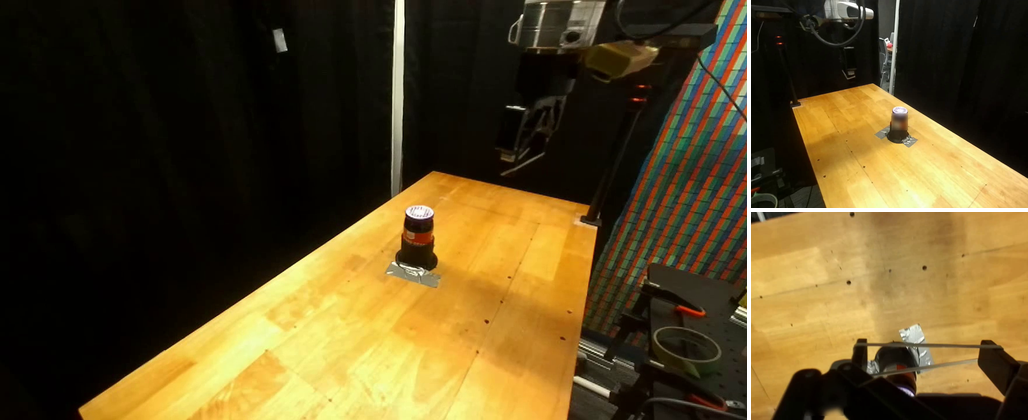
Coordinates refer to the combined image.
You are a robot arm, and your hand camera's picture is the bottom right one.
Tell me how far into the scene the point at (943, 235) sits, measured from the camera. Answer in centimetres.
Looks like 40.5 cm.
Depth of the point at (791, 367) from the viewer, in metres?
It's roughly 0.521 m from the lens.
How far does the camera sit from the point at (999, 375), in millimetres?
134 mm, roughly.
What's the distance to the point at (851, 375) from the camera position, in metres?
Maybe 0.108 m.
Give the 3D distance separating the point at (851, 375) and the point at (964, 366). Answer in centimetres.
Around 46.1 cm, point to point.
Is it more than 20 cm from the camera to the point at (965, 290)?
Yes.
